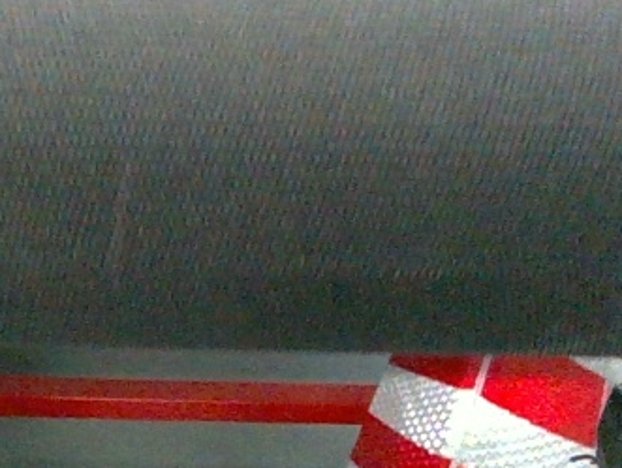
Question: how far away is the spot at column 0, row 232 from the camera in this shot
[A] 85 mm
[B] 138 mm
Answer: [B]

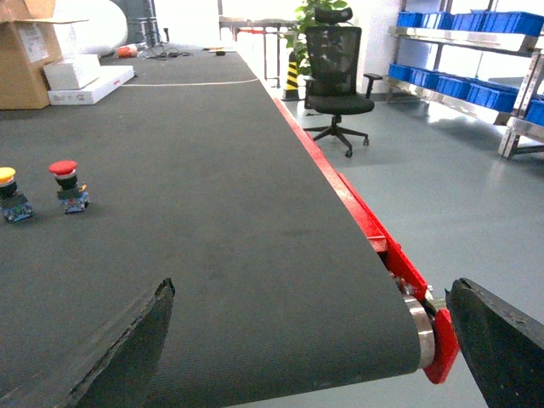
Question: how far away is the spot at column 257, row 336 from the camera in this shot
[A] 359 mm
[B] 830 mm
[C] 1262 mm
[D] 546 mm
Answer: [A]

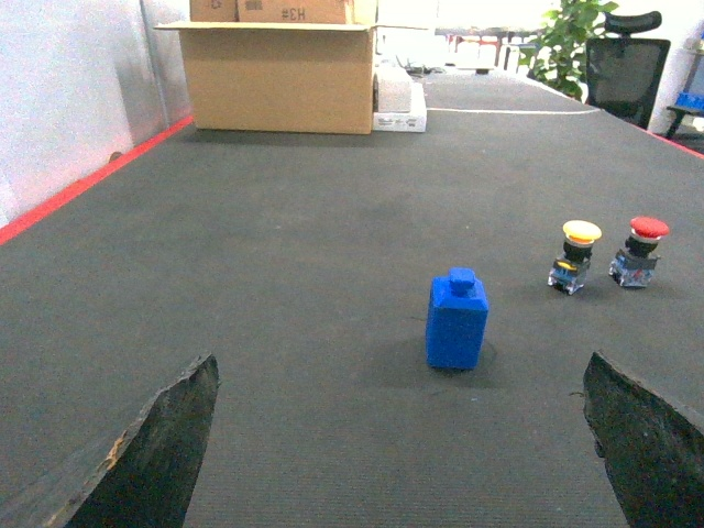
Question: how far away is the spot at column 336, row 197 from the camera in this shot
[A] 1121 mm
[B] 1632 mm
[C] 771 mm
[D] 2376 mm
Answer: [C]

